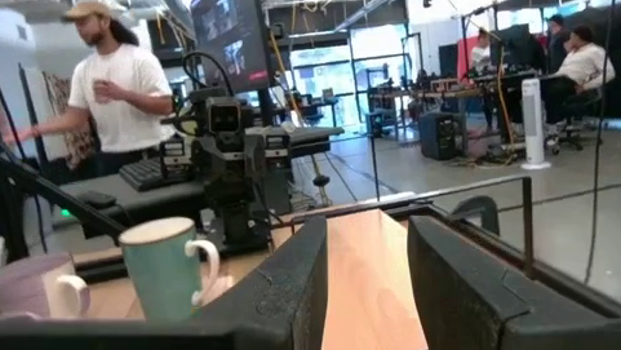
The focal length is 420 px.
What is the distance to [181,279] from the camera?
554 mm

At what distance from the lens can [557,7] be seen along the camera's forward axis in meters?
5.107

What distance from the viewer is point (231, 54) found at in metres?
1.323

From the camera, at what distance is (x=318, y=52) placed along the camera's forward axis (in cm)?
528.8

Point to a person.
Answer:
(116, 88)

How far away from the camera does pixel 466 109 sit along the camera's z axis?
4.932 metres

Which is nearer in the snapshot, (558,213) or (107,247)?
(107,247)

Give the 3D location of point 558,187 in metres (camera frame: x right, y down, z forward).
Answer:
(2.052, 0.108, 3.360)

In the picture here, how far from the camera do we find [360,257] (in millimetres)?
566

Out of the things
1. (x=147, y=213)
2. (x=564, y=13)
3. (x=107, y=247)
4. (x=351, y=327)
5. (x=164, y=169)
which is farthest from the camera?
(x=564, y=13)

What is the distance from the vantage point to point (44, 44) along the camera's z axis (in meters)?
4.752

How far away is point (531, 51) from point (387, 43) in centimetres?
174.9

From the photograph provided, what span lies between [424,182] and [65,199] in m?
3.690

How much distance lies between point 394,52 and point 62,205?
5143 mm

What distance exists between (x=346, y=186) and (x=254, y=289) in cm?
385.4

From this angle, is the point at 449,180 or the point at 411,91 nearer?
the point at 449,180

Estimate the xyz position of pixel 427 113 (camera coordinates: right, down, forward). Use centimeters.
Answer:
(139.1, -73.3, 488.5)

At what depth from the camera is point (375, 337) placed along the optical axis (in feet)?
1.264
